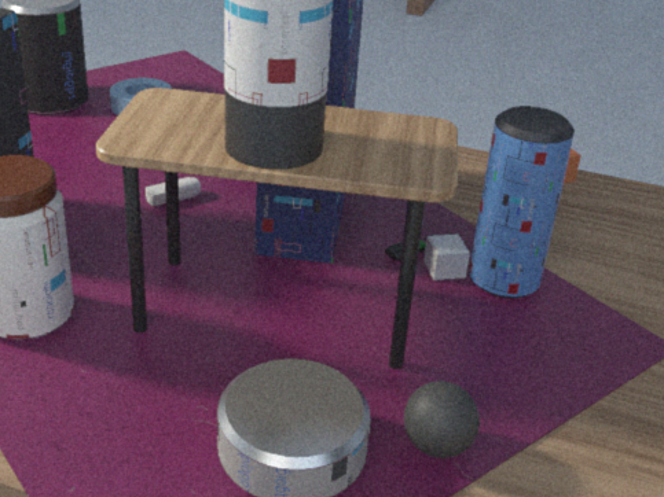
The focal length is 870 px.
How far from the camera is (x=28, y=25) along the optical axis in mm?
799

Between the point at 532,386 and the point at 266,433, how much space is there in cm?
19.1

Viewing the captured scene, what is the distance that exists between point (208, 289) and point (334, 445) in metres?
0.203

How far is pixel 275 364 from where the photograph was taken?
0.516m

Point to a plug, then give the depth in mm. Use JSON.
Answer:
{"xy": [186, 191], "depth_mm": 726}

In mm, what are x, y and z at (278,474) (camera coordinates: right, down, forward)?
(-28, 117, 459)

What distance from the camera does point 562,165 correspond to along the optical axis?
0.590 metres

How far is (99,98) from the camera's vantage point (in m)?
0.896

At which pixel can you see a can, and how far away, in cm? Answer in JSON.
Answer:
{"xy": [520, 199], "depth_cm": 59.6}

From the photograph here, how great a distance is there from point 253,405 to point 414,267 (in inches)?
5.03

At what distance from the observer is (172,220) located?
631mm

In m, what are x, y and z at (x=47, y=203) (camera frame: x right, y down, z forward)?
(-0.176, -0.027, 0.531)

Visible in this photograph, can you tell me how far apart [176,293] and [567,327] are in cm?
27.8

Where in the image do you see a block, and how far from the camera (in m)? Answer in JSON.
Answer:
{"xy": [446, 257], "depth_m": 0.648}

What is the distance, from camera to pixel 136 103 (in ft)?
1.857

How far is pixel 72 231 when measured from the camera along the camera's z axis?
68.3 centimetres

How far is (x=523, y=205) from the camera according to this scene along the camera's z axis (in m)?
0.598
